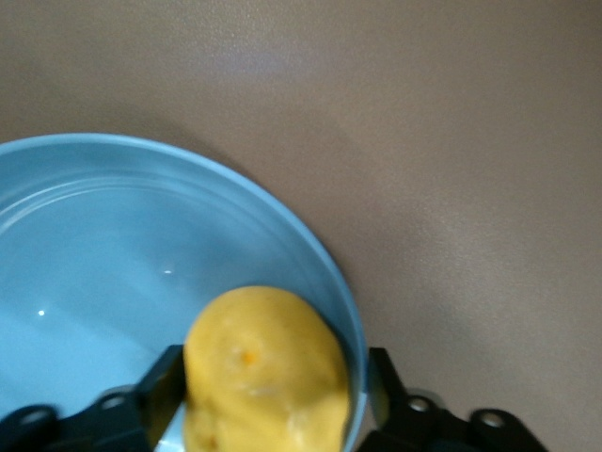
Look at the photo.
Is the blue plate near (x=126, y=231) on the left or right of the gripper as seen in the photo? Left, that's it.
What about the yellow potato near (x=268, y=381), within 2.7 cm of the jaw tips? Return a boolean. false
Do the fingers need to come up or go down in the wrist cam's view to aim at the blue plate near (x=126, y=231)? In the picture, up.
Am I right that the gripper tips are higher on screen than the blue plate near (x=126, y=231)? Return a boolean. False.
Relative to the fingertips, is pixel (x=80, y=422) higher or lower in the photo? In the photo, pixel (x=80, y=422) appears lower than the fingertips.
